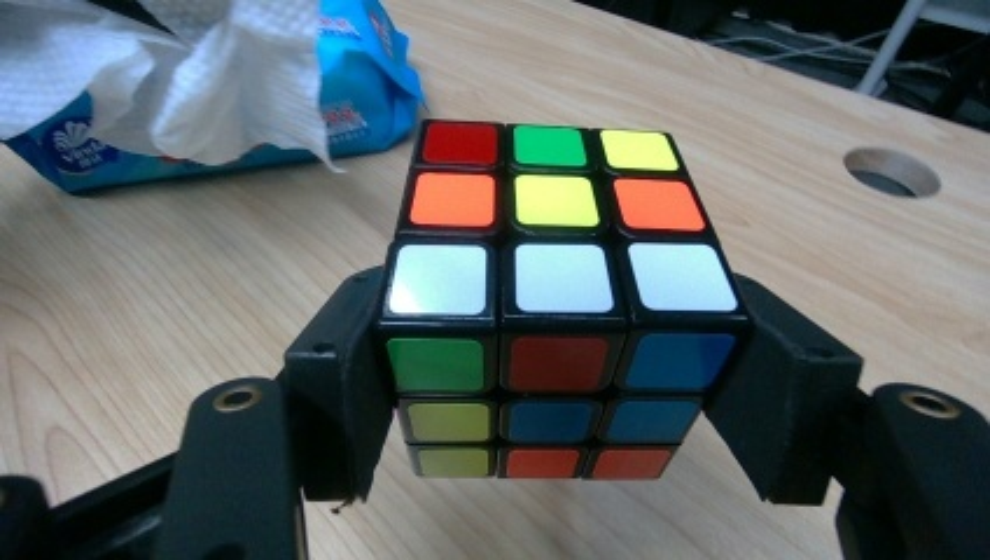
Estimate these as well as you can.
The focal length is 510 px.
grip width for the scrambled puzzle cube:
5 cm
measured depth of the scrambled puzzle cube:
7 cm
